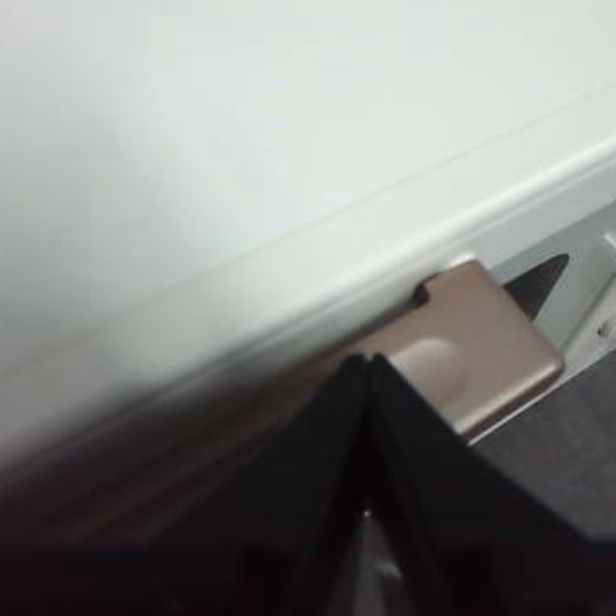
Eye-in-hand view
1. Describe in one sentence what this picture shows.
A black gripper points at a brownish, handle-like piece along the edge of a smooth white panel, with a dark grey surface at the lower right.
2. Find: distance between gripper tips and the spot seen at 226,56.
Approximately 6.9 centimetres.
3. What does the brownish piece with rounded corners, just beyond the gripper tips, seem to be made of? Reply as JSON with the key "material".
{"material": "hard plastic or painted metal"}
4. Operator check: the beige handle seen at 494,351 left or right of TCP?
It's right for the beige handle seen at 494,351.
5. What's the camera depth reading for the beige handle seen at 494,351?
It's about 13.2 centimetres away.
